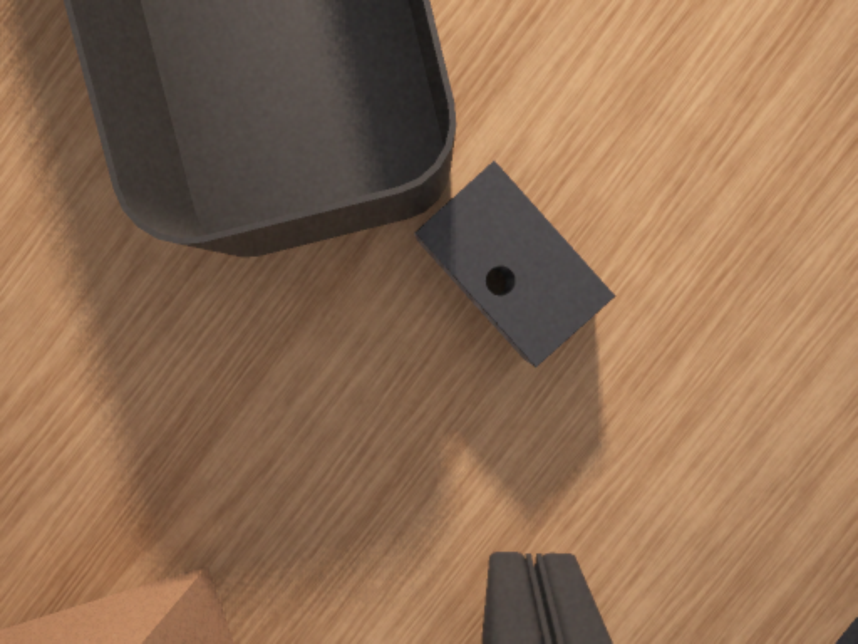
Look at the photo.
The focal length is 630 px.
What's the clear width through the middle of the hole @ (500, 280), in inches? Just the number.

0.5

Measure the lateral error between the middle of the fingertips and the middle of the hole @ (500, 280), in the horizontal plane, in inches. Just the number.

2.2

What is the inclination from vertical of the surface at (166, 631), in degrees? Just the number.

0

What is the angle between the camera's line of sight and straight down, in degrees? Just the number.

2

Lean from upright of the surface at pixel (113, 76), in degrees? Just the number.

0

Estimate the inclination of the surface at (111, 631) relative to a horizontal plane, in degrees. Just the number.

90

